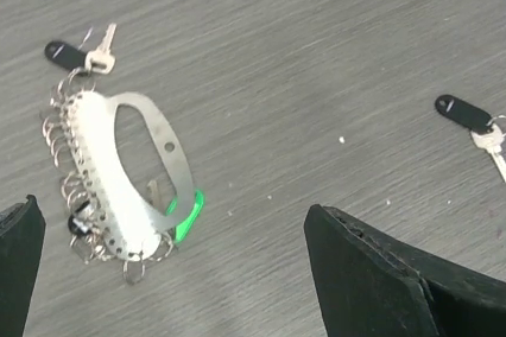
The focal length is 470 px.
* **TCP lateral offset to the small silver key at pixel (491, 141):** Right by 0.260 meters
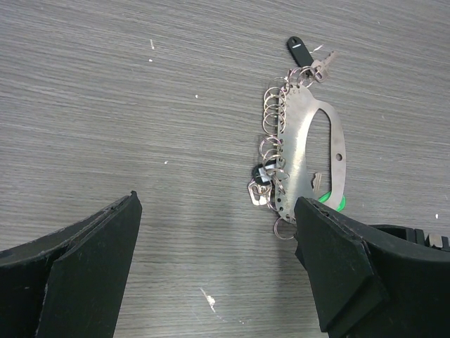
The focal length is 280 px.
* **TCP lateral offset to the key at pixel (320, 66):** Right by 0.114 meters
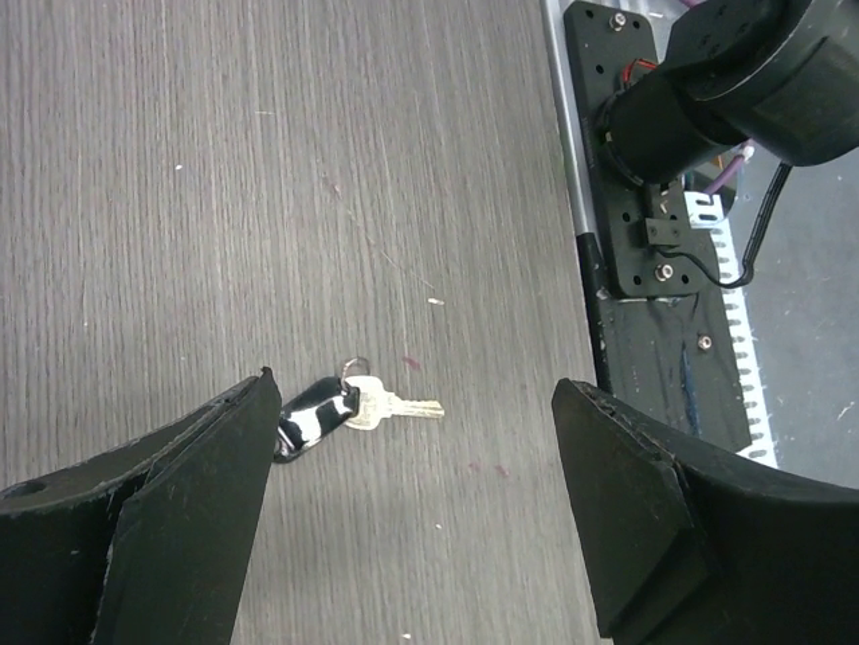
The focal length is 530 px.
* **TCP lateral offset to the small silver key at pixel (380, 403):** Left by 0.020 meters
